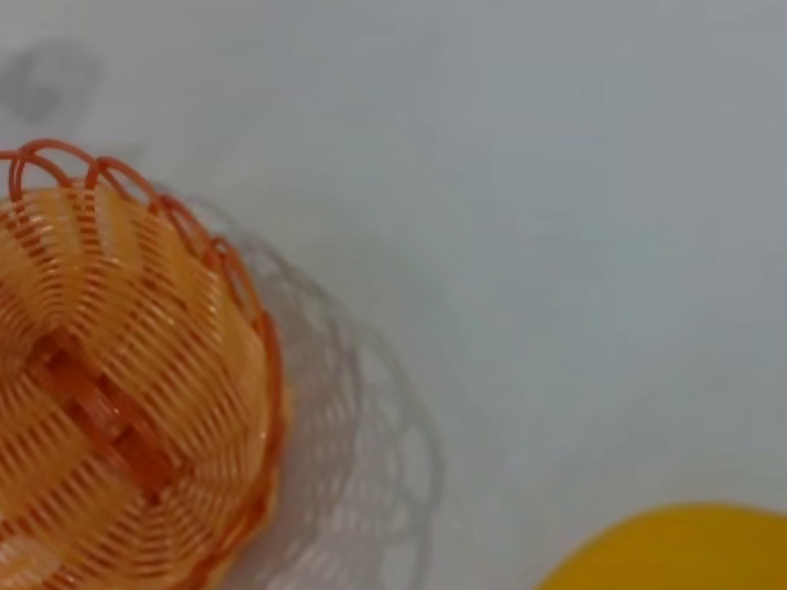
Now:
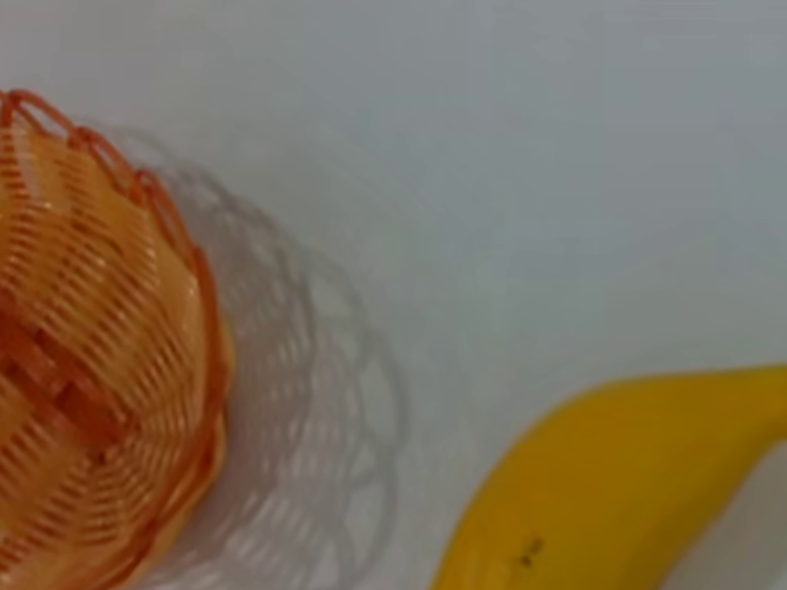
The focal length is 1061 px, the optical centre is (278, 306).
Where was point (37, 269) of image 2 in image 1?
[105, 319]
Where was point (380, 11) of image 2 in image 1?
[437, 109]
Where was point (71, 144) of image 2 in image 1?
[151, 209]
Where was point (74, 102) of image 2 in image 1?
[147, 168]
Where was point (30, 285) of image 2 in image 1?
[97, 333]
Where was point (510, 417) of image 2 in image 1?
[538, 489]
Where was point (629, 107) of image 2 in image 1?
[662, 216]
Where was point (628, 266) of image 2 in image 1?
[654, 360]
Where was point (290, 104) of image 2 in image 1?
[349, 187]
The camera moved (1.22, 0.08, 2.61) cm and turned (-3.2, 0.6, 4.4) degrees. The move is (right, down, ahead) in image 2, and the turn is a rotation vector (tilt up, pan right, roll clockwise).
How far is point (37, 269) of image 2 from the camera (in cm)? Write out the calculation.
In image 1: (105, 319)
Lens distortion: small
Corrected for the turn = (105, 319) rotated by (3.2, -0.6, -4.4) degrees = (93, 273)
Shift in x = 93 - 37 = 56 px
Pixels from centre = 93 - 278 = -185 px
Depth = (focal length * move right - pixels from centre * move ahead) / shift = (1061 * 1.22 - (-185) * 2.61) / 56 = (1294.42 - (-482.85)) / 56 = 1777.27 / 56 = 31.7 cm
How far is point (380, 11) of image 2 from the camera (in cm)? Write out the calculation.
In image 1: (437, 109)
Lens distortion: small
Corrected for the turn = (437, 109) rotated by (3.2, -0.6, -4.4) degrees = (410, 36)
Shift in x = 410 - 380 = 30 px
Pixels from centre = 410 - 278 = 132 px
Depth = (focal length * move right - pixels from centre * move ahead) / shift = (1061 * 1.22 - 132 * 2.61) / 30 = (1294.42 - 344.52) / 30 = 949.9 / 30 = 31.7 cm
